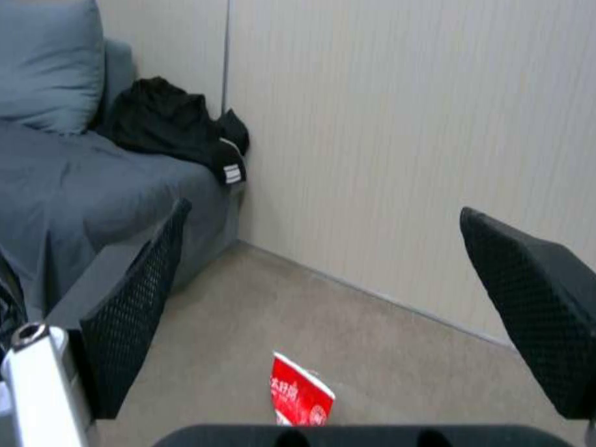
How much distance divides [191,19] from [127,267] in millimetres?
1362

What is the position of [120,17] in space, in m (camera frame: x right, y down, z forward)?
(-0.762, -0.663, 1.373)

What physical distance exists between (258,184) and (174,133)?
33.6cm

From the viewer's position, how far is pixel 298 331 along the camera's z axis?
3.049ft

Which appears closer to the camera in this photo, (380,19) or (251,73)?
(380,19)

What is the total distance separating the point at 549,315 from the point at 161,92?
1356 millimetres

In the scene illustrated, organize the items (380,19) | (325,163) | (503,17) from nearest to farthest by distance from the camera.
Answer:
(503,17) → (380,19) → (325,163)

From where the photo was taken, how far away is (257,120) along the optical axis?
1222mm

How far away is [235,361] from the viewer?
0.80 meters

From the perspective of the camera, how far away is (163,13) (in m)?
1.29

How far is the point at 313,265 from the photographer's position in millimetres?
1228

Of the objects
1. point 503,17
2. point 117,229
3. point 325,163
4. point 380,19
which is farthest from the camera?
point 325,163

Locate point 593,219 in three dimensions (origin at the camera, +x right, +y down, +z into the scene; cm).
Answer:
(81.6, -0.8, 85.9)

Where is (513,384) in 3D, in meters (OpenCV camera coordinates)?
(0.589, 0.331, 0.853)

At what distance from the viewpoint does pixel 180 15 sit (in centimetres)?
126.4

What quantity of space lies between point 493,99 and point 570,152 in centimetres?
22.8

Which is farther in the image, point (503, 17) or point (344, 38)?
point (344, 38)

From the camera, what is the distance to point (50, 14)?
3.768ft

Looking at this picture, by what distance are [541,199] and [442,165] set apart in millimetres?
279

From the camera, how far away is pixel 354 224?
1.14 metres

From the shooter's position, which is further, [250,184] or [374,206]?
[250,184]

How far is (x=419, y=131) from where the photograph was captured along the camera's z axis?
1009mm

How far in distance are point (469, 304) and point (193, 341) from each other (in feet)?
2.79
